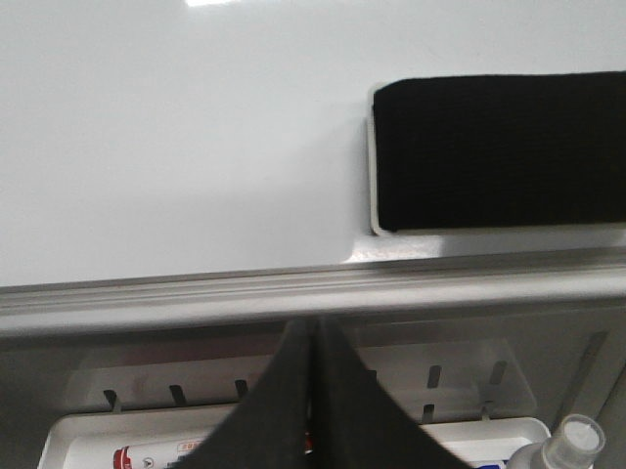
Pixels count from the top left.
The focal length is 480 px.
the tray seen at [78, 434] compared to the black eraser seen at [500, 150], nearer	the black eraser
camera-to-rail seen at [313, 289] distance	191 mm
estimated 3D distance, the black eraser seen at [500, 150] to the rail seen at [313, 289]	86 mm
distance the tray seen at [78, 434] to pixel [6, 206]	171 mm
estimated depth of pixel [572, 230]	193 mm
